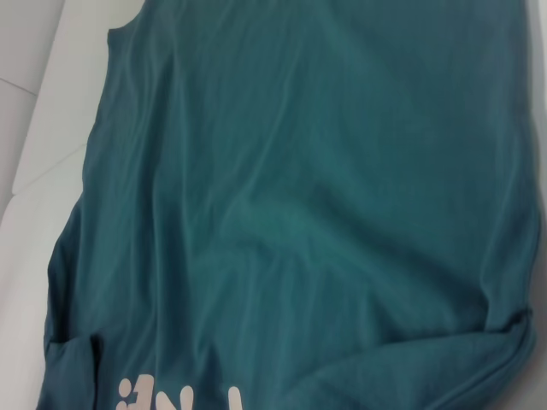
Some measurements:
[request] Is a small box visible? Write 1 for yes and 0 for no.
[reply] 0
